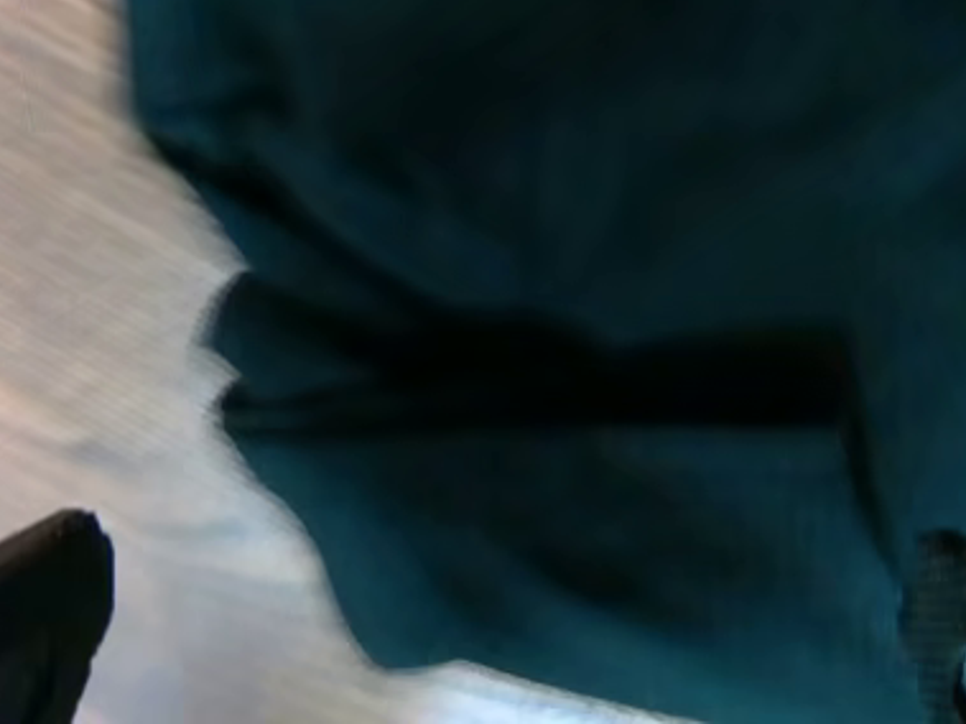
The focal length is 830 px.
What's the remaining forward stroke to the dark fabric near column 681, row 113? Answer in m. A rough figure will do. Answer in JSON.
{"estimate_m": 0.05}

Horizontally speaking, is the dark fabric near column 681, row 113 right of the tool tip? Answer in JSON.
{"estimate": true}

